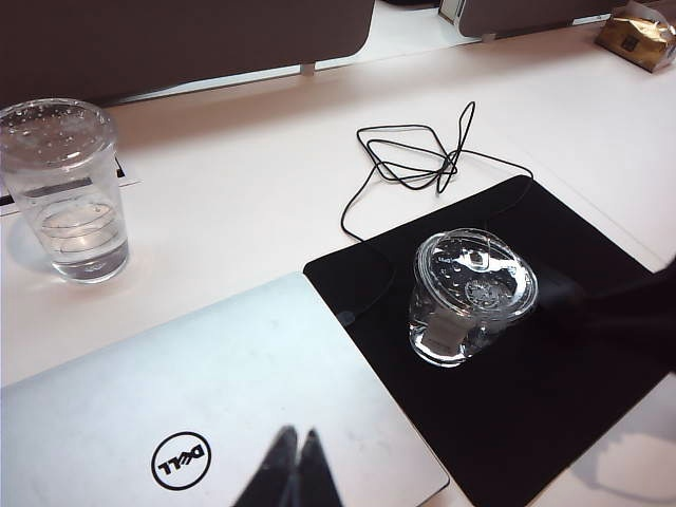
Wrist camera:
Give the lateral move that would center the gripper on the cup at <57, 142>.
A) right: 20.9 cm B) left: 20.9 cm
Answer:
B) left: 20.9 cm
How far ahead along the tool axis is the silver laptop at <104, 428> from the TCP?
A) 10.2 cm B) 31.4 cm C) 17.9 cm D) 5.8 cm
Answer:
C) 17.9 cm
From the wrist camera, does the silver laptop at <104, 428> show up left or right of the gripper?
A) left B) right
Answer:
A) left
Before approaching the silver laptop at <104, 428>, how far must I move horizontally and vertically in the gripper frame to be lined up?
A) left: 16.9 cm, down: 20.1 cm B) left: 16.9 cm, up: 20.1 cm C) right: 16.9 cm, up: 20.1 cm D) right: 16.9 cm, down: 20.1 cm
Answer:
A) left: 16.9 cm, down: 20.1 cm
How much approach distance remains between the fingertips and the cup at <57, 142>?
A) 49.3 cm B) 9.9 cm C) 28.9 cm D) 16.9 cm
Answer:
C) 28.9 cm
